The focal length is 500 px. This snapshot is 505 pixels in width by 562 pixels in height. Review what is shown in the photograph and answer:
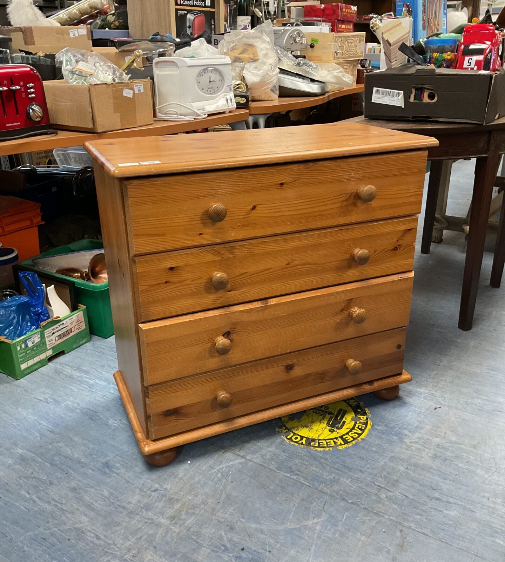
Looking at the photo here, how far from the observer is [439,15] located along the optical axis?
389 centimetres

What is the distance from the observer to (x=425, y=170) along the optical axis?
120cm

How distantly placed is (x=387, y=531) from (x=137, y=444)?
62 centimetres

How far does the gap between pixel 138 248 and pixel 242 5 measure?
3.16 meters

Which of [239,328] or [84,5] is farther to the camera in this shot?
[84,5]

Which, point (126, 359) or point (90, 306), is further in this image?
point (90, 306)

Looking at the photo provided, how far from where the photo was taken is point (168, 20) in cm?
279

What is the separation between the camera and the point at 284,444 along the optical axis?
1.28 m

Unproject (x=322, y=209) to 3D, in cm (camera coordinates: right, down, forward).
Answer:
(16, -16, 113)

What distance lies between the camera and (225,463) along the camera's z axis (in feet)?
3.99

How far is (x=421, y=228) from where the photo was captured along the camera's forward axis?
2725 millimetres

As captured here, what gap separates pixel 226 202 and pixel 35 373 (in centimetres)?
95

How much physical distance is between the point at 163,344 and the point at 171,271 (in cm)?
16

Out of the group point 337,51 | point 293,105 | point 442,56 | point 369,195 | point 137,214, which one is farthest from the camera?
point 337,51

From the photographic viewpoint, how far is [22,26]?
7.03 ft

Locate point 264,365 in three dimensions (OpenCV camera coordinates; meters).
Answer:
(0.03, 0.21, 1.22)

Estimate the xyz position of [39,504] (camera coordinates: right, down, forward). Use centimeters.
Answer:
(-47, 49, 110)

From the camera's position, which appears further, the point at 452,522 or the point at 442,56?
the point at 442,56

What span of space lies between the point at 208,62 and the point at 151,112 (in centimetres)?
35

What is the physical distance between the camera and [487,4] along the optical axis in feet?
17.5

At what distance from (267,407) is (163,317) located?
40cm

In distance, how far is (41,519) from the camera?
3.49ft

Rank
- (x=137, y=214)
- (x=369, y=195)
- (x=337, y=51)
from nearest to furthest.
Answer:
(x=137, y=214) → (x=369, y=195) → (x=337, y=51)
